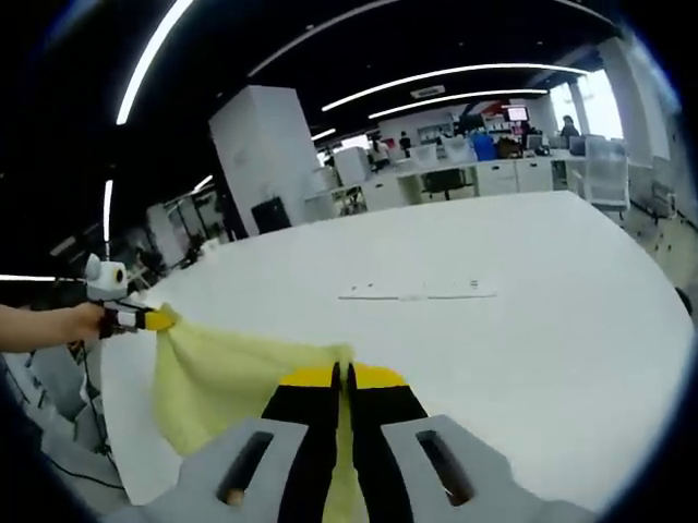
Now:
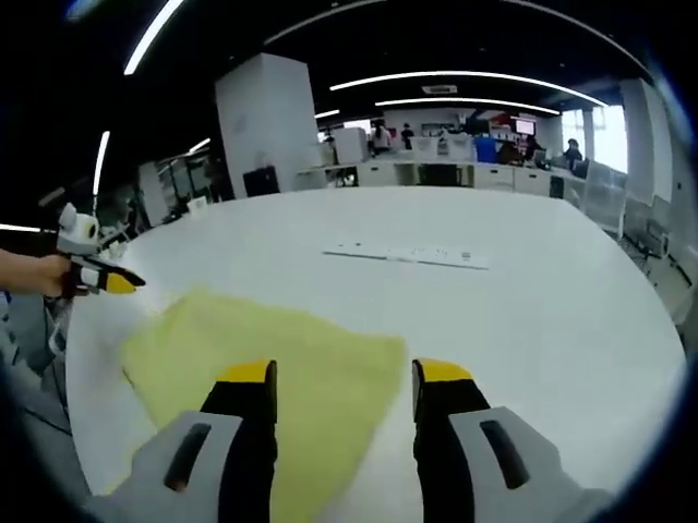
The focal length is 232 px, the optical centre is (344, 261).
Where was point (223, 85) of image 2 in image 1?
[216, 122]
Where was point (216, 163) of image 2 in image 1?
[222, 199]
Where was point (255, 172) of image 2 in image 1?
[262, 205]
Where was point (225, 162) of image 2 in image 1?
[231, 198]
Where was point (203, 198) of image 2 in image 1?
[215, 240]
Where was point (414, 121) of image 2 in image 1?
[410, 126]
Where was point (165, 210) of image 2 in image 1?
[178, 251]
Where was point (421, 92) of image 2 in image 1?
[411, 97]
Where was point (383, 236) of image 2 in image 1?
[393, 272]
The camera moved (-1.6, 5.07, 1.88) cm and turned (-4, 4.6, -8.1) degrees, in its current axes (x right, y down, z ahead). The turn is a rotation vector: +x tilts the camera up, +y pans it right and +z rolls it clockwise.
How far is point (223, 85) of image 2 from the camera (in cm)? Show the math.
Match in image 1: (216, 122)
Lens distortion: too large to triangulate
Estimated depth ≈ 227.9 cm
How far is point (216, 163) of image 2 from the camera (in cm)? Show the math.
Match in image 1: (222, 199)
Lens distortion: too large to triangulate
Estimated depth ≈ 300.0 cm
